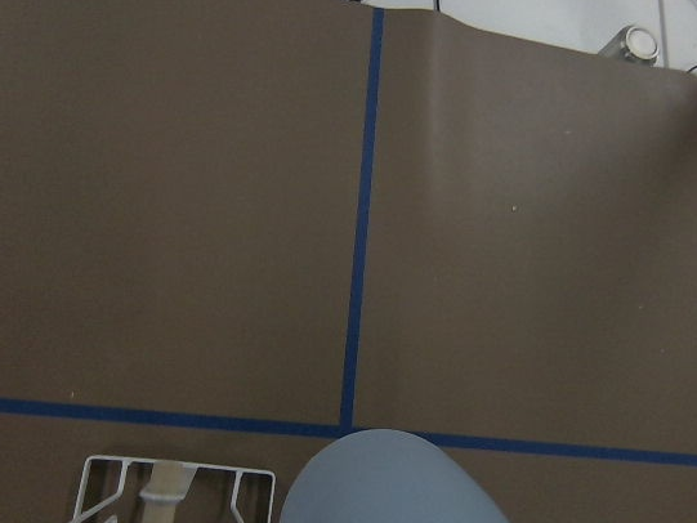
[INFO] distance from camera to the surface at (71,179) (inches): 18.6
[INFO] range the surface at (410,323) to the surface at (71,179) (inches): 11.4
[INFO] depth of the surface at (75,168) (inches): 18.7
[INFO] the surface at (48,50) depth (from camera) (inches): 19.4
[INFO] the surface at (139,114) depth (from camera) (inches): 19.4
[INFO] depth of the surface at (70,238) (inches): 18.2
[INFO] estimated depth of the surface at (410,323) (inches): 19.1
